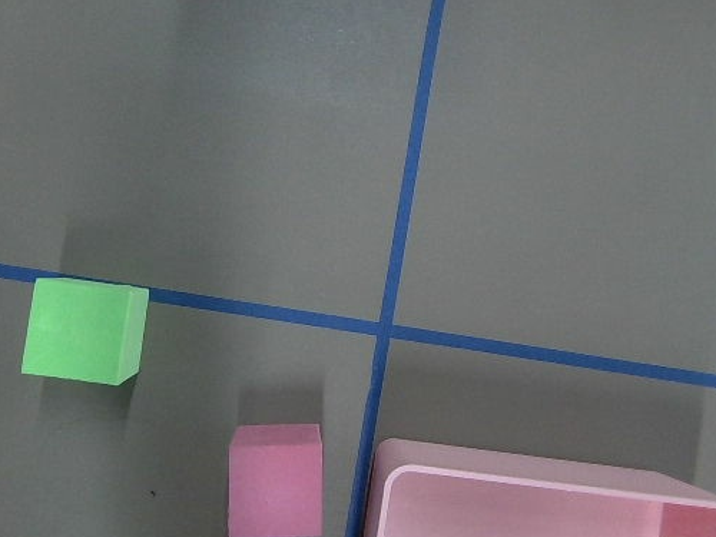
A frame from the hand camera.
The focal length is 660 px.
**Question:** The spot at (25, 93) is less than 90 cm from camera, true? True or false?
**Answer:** true

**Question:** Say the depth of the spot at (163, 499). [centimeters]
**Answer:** 47.5

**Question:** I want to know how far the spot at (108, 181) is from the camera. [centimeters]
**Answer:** 47.1

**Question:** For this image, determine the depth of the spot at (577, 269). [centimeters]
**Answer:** 50.6

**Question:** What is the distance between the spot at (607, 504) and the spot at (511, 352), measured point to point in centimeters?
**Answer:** 13.6

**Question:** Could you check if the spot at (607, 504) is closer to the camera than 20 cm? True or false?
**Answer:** false

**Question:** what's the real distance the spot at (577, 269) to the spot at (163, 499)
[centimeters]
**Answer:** 35.0

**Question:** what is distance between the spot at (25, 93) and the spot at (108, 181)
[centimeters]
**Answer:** 8.6

